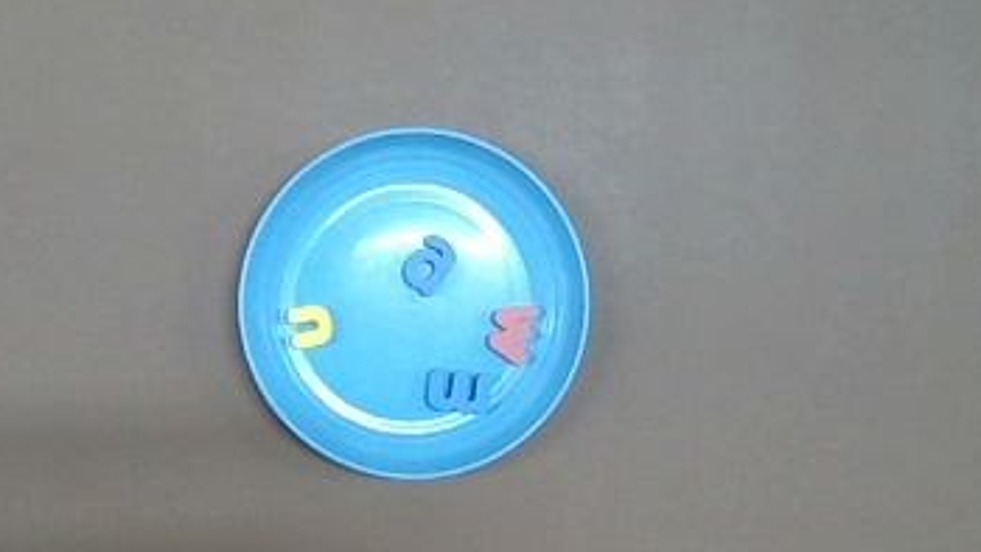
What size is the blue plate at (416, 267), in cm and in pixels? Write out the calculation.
Real size ≈ 19.8 cm
Edges: (290, 428), (538, 180)
Size in pixels = √((538 − 290)² + (428 − 180)²) = 351 px
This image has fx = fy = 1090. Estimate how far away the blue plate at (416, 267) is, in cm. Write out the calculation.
Distance from the camera = focal length × real size ÷ size in pixels = 1090 × 19.8 ÷ 351 = 61.5 cm
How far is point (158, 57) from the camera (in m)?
0.622
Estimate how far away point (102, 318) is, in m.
0.633
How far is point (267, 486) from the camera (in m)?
0.641
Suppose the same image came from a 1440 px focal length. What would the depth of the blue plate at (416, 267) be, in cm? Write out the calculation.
Distance from the camera = focal length × real size ÷ size in pixels = 1440 × 19.8 ÷ 351 = 81.2 cm
